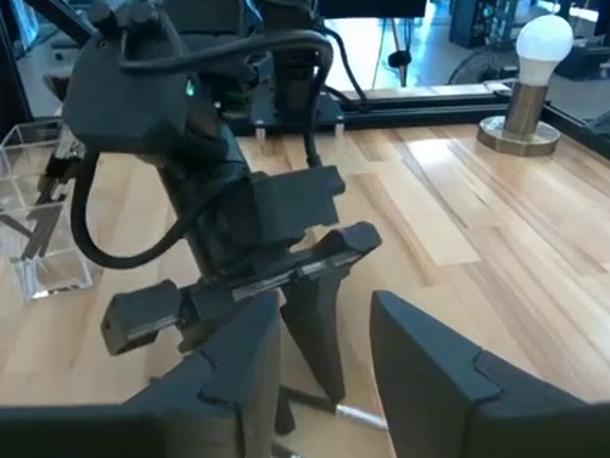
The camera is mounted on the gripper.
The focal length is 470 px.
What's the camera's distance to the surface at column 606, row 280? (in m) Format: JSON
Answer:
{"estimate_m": 0.386}
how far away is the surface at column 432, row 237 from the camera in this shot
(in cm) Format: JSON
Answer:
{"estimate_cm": 43.3}
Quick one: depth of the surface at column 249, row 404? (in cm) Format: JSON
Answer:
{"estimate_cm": 6.1}
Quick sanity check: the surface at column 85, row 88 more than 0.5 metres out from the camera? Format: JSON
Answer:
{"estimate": false}
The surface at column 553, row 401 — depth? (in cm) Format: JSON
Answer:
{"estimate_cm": 6.2}
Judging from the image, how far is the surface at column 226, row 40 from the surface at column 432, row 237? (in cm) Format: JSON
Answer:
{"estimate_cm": 25.5}
